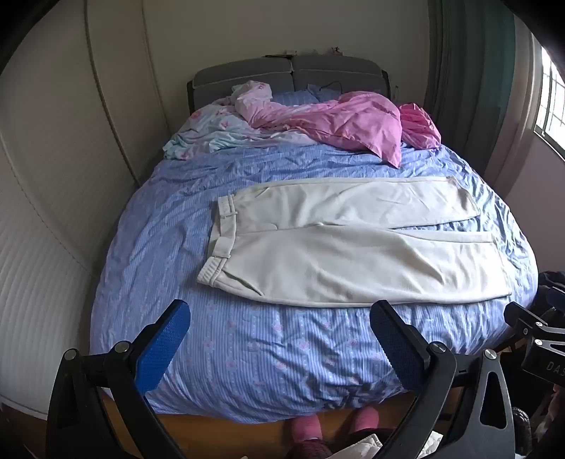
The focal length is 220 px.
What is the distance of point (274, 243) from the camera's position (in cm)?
54.4

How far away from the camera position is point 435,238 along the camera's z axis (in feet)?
1.688

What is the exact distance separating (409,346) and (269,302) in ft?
1.328

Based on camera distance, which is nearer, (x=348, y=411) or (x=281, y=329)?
(x=281, y=329)

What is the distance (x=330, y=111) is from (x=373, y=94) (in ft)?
1.385

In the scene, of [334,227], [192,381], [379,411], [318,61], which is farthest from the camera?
[318,61]

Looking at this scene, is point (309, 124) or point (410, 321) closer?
point (410, 321)

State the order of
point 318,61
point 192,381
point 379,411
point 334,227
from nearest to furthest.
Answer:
1. point 192,381
2. point 334,227
3. point 379,411
4. point 318,61

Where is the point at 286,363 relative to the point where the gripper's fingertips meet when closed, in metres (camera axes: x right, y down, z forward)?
(0.016, 0.219, 0.259)

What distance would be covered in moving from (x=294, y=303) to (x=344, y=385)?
0.726ft

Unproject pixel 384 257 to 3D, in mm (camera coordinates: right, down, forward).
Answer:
(264, 48, 498)

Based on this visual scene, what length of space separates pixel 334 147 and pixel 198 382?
0.925 metres

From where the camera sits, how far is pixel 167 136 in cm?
198.6

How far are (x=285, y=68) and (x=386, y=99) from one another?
1.107 m

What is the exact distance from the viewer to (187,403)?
1.231 feet

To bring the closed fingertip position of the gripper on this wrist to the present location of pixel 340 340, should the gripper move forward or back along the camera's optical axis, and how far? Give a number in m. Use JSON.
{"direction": "forward", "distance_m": 0.278}

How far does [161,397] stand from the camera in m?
0.368

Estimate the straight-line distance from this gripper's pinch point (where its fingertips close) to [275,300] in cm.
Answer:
33.9

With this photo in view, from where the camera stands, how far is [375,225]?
561mm

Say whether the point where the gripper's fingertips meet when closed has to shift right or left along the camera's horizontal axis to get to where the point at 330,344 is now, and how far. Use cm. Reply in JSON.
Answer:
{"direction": "right", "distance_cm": 10.7}

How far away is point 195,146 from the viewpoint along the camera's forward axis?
3.186ft

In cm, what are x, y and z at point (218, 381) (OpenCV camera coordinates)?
(-13.1, 30.5, 37.9)

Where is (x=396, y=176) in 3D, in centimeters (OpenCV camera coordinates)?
(44.9, -24.1, 72.1)

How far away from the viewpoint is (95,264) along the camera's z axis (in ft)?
3.182

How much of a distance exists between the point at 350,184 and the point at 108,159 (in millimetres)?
1558

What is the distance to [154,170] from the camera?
0.938m

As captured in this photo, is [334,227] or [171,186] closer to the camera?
[334,227]
